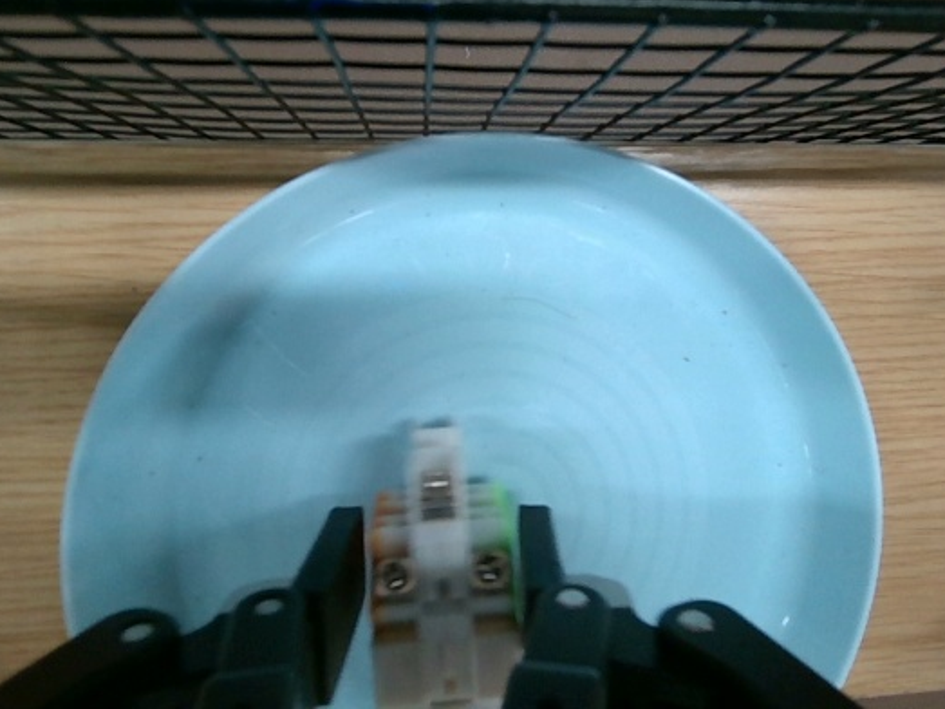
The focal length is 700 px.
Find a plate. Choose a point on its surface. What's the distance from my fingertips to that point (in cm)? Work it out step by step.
Where the fingertips would meet: at (440, 547), depth ≈ 16.4 cm
Plate: at (636, 366), depth ≈ 17.4 cm
Forward = object depth - fingertip depth = 17.4 - 16.4 = 1.0 cm
Right of the fingertips ≈ 4.8 cm
Down from the fingertips ≈ -4.2 cm
Straight-line distance = sqrt(forward^2 + right^2 + down^2) = sqrt(1.0^2 + 4.8^2 + (-4.2)^2) = 6.5 cm
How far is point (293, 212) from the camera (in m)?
0.156
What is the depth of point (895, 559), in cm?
19.3
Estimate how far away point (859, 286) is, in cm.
18.5
